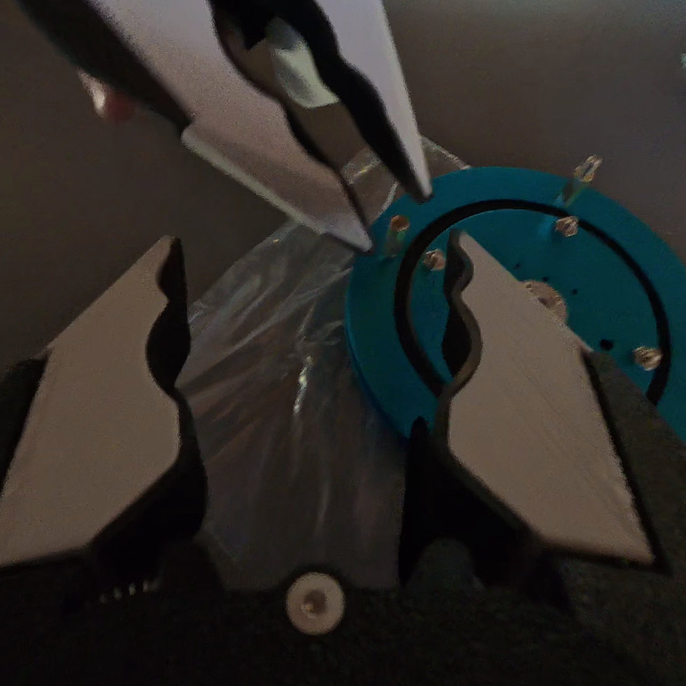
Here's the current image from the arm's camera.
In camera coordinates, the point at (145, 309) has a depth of 0.098 metres.
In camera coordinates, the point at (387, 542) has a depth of 0.165 metres.
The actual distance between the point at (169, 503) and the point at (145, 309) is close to 0.043 metres.
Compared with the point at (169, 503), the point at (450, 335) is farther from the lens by 0.040 metres.
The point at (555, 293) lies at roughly 0.168 metres from the camera.
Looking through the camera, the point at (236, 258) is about 0.194 metres away.
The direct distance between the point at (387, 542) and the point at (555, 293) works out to 0.097 metres.
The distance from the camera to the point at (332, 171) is 0.136 metres.
